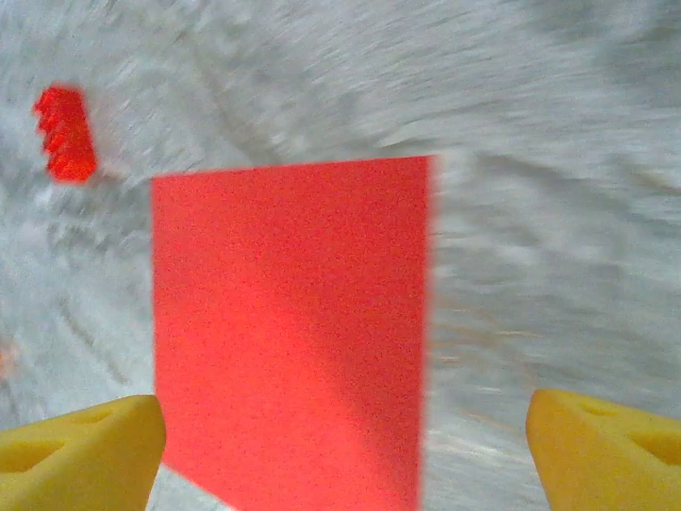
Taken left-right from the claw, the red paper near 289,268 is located 2.5 cm left.
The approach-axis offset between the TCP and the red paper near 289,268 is 10.8 cm.
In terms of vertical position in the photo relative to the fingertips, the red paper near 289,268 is further up.
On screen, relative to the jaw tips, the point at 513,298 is higher.
